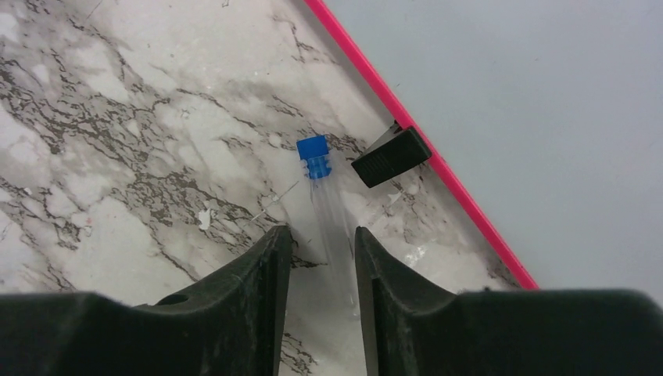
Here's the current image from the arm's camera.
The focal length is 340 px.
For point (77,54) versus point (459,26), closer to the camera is point (459,26).
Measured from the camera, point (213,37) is 5.6 inches away.
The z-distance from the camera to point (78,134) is 5.6 inches.
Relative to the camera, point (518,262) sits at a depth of 5.2 inches.
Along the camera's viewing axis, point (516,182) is 4.6 inches out.
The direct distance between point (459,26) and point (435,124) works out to 1.3 inches.
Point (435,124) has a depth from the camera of 4.8 inches.
